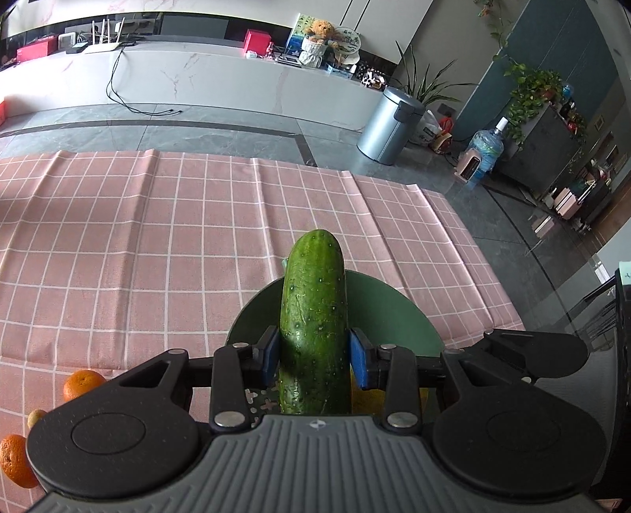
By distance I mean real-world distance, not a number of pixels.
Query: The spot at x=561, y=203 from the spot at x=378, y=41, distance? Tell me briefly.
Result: Roughly 3.203 m in a straight line.
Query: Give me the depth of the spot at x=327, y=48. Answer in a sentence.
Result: I'd say 1.360 m.
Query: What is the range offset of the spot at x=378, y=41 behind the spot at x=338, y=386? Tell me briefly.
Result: by 1.283 m
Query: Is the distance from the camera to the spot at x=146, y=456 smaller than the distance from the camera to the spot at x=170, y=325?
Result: Yep.
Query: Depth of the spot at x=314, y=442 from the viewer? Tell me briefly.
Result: Somewhere near 0.053 m.
